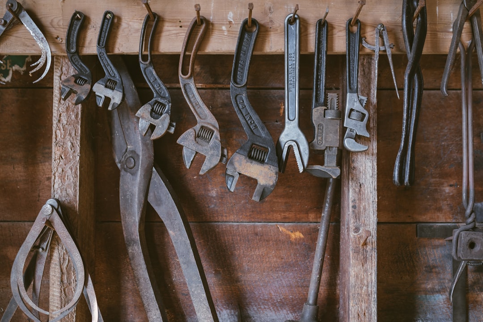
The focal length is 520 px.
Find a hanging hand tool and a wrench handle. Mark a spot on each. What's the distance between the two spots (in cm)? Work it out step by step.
Hanging hand tool: at (252, 125), depth ≈ 87.1 cm
Wrench handle: at (291, 67), depth ≈ 87.2 cm
Difference in the image plane ≈ 11.7 cm
Depth difference = 87.2 - 87.1 = 0.1 cm
Total distance = √(difference in the image plane² + depth difference²) = √(11.7² + 0.1²) = 11.7 cm
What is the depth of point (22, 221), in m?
1.019
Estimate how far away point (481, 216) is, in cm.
94.2
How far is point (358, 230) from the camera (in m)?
0.896
